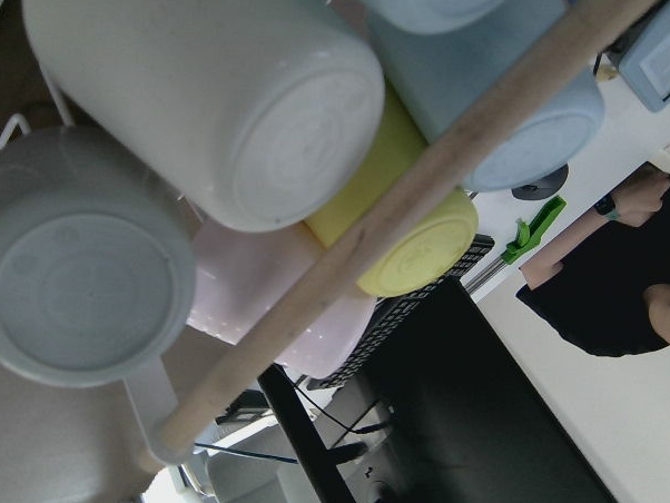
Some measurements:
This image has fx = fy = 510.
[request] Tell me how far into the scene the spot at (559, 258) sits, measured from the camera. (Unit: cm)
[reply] Approximately 117.9cm.
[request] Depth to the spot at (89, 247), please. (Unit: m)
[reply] Approximately 0.132m.
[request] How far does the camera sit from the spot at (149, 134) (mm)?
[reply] Approximately 118mm.
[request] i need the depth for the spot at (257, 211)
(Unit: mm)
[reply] Approximately 131mm.
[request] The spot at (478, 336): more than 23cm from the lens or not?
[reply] Yes.
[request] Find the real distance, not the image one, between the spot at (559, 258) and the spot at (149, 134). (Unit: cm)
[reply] Approximately 119.7cm.
